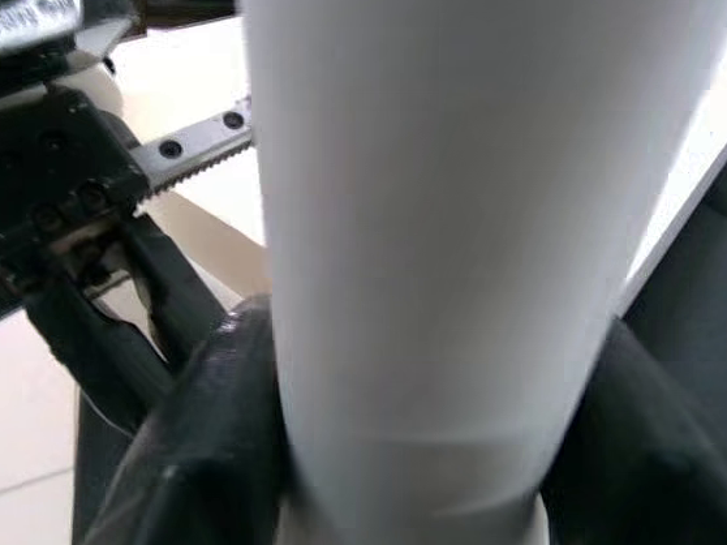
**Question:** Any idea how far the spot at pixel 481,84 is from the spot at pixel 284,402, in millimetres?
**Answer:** approximately 41 mm

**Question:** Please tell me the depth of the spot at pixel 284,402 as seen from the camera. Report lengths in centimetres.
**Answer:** approximately 6.2 cm

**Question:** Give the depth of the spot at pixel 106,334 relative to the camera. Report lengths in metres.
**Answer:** approximately 0.115 m

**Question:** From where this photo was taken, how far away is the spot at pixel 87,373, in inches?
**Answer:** approximately 4.5 in

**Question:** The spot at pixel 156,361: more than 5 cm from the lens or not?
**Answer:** yes

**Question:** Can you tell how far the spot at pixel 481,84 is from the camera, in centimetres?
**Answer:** approximately 4.3 cm

